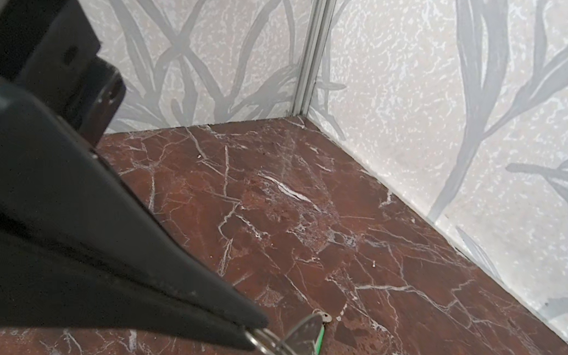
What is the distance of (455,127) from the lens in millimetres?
604

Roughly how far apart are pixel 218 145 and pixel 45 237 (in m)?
0.600

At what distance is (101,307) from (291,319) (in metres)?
0.353

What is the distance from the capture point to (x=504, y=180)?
55.2 centimetres

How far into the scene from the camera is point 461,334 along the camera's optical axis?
44.1cm

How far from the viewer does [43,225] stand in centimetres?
7.3

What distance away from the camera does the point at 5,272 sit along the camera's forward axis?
0.070 m

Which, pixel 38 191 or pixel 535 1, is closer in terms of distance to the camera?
pixel 38 191

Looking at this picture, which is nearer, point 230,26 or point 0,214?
point 0,214

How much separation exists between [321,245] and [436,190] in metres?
0.255

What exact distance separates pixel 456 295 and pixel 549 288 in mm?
141

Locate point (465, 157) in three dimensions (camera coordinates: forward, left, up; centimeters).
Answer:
(59.7, -28.5, 2.6)

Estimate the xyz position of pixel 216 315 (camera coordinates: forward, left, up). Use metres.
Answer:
(0.094, 0.018, -0.034)

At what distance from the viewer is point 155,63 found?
0.678m

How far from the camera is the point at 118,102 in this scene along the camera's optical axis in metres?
0.136

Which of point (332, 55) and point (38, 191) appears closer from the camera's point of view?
point (38, 191)

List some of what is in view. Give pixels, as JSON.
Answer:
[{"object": "key", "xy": [315, 333]}]

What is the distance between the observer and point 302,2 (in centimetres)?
77.2
